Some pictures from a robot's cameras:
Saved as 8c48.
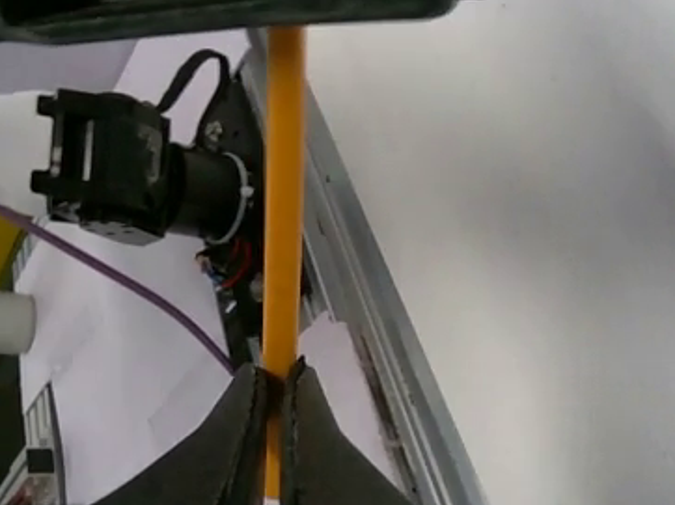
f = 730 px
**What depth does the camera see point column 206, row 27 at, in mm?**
It's roughly 104 millimeters from the lens.

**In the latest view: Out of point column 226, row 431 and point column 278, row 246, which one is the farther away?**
Point column 278, row 246 sits farther back.

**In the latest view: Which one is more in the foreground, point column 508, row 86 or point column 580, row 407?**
Point column 580, row 407, I think.

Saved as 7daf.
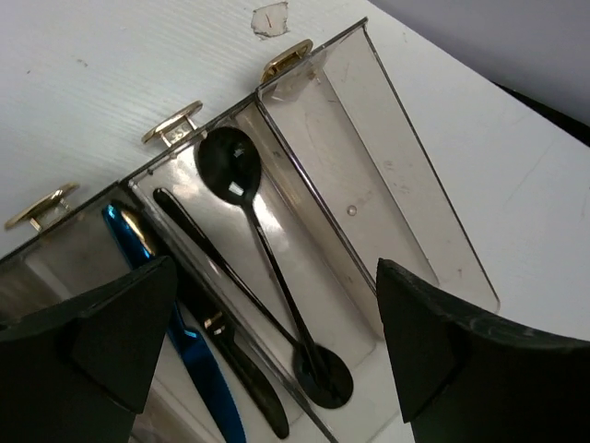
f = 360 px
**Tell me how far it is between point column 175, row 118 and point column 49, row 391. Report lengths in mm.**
Estimated: 153 millimeters.

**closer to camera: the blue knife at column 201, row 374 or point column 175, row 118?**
Point column 175, row 118, it seems.

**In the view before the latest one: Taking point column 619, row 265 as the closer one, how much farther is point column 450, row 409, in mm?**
It's 60 millimeters deeper.

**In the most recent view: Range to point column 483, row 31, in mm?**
The camera is 275 millimeters from point column 483, row 31.

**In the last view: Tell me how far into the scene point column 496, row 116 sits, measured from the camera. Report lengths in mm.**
Roughly 326 millimeters from the viewpoint.

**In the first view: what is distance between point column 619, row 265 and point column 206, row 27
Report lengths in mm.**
Somewhere around 240 millimeters.

